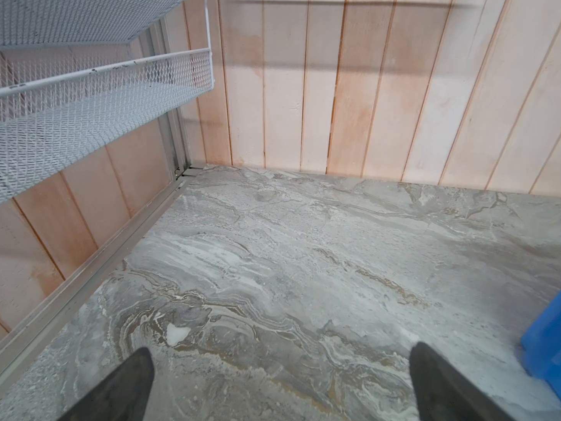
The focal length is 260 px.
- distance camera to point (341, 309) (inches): 9.5
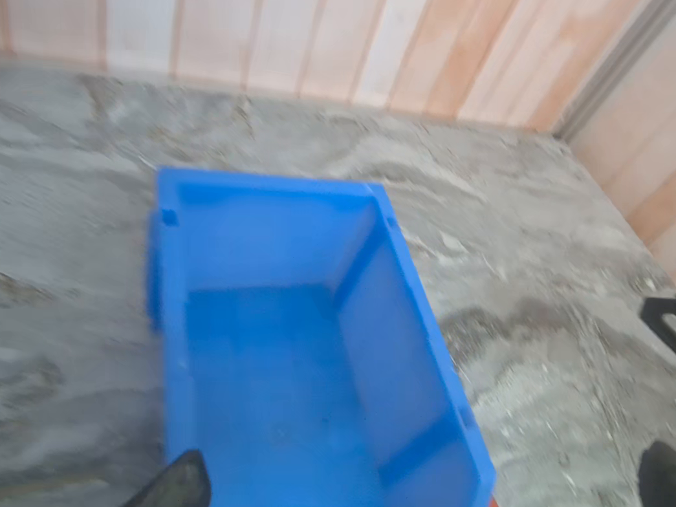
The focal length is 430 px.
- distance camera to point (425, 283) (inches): 17.2
